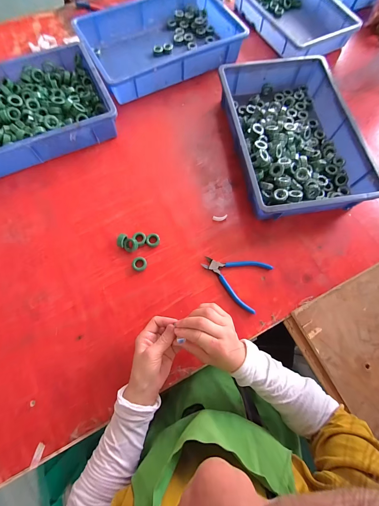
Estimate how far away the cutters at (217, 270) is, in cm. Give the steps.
Opposite edges: (206, 257), (255, 314)
Actual span ≈ 16.5 cm
Apparent span = √((255 - 206)² + (314 - 257)²) = 75 px
Focal length ≈ 230 px
Distance from the camera = focal length × actual span / apparent span = 230 × 16.5 / 75 = 50.6 cm
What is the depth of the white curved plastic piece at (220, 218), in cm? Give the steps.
Opposite edges: (212, 218), (227, 217)
Actual span ≈ 3.7 cm
Apparent span = √((227 - 212)² + (218 - 217)²) = 15 px
Distance from the camera = focal length × actual span / apparent span = 230 × 3.7 / 15 = 56.7 cm
